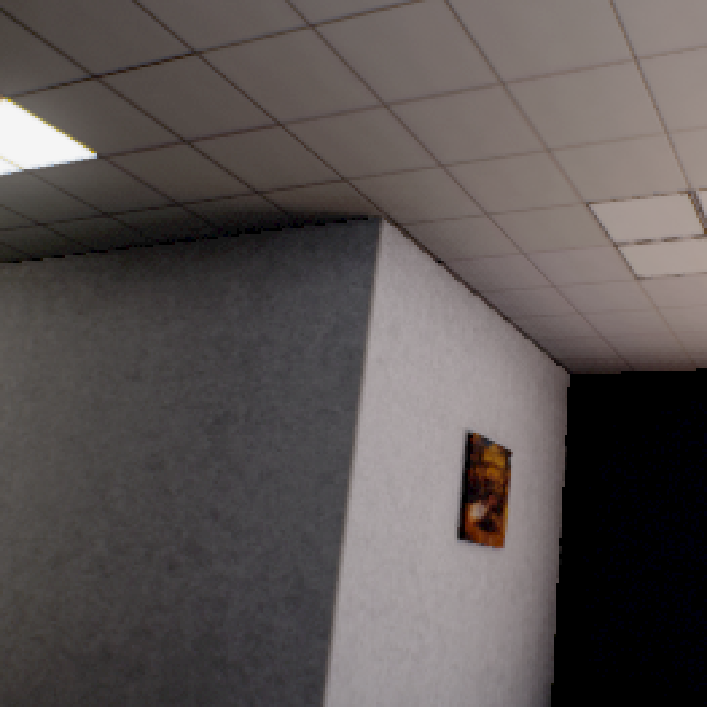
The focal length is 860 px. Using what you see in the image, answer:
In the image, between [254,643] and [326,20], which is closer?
[326,20]

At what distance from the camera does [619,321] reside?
5.44 m

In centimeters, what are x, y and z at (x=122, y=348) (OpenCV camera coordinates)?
(-126, -2, 514)

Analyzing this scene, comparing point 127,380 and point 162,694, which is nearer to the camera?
point 162,694

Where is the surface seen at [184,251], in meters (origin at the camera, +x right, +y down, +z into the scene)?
(-0.91, -0.57, 5.11)

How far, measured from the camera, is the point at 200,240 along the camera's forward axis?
16.6 ft

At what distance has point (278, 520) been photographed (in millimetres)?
4221

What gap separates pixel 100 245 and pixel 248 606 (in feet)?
7.85

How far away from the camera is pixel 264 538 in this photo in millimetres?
4230

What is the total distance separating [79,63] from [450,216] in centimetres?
176

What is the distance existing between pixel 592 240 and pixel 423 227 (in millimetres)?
879

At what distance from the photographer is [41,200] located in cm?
483

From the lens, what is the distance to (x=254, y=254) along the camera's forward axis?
190 inches

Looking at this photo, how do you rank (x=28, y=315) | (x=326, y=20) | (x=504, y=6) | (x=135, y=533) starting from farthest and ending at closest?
(x=28, y=315) > (x=135, y=533) > (x=326, y=20) > (x=504, y=6)

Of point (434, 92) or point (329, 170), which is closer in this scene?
point (434, 92)

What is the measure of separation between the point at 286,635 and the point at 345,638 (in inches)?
10.7

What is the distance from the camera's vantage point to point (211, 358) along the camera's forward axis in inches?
187

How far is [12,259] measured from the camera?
19.1 ft

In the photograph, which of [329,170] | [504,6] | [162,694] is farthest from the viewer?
[162,694]

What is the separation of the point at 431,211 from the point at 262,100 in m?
1.09

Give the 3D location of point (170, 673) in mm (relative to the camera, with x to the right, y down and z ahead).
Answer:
(-842, 1542, 4300)

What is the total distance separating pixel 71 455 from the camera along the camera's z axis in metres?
5.10

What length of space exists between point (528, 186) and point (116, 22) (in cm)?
179
